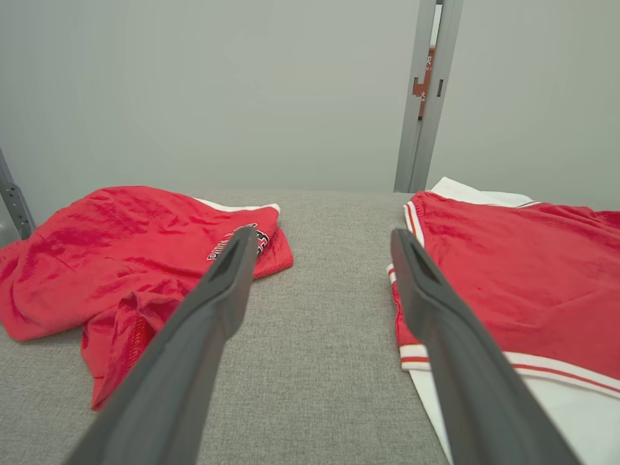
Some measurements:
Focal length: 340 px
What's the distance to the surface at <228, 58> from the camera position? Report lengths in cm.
67.6 cm

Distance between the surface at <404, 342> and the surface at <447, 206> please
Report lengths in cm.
22.5 cm

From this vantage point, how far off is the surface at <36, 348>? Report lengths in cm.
25.0 cm

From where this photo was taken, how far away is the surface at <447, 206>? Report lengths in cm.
40.9 cm

